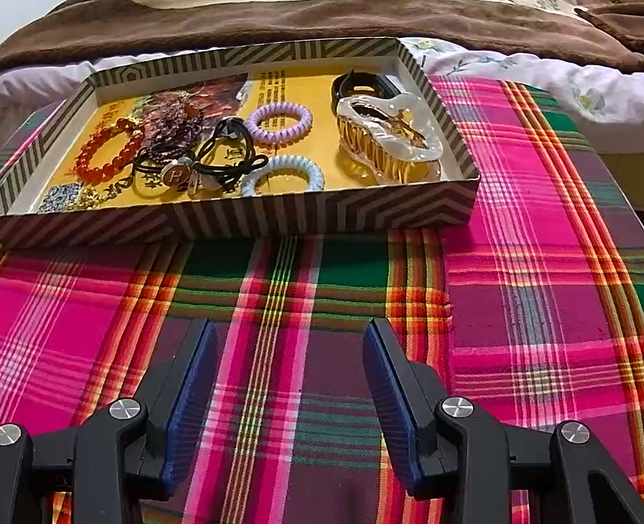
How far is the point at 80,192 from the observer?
27.1 cm

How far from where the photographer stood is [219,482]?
0.489 ft

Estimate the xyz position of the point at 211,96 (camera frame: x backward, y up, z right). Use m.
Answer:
(-0.352, 0.155, -0.103)

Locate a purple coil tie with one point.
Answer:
(279,120)

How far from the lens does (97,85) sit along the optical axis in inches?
14.26

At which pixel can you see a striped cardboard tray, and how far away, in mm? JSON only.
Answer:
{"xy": [224, 220], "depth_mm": 222}

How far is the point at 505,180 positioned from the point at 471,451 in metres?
0.240

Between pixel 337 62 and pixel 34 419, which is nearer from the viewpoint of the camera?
pixel 34 419

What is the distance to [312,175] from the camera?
0.845ft

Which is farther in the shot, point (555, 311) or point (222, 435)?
point (555, 311)

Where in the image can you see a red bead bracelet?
(109,152)

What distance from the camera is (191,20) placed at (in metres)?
0.651

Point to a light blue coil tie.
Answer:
[284, 175]

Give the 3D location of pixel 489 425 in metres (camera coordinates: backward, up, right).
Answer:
(-0.074, -0.034, 0.035)

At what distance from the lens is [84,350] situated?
18.8 centimetres

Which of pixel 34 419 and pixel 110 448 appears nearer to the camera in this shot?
pixel 110 448

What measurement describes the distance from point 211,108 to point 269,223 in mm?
173

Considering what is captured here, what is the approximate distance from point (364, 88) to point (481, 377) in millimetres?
276

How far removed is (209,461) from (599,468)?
0.481 ft

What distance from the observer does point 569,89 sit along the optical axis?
19.98 inches

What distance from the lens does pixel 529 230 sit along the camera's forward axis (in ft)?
0.768
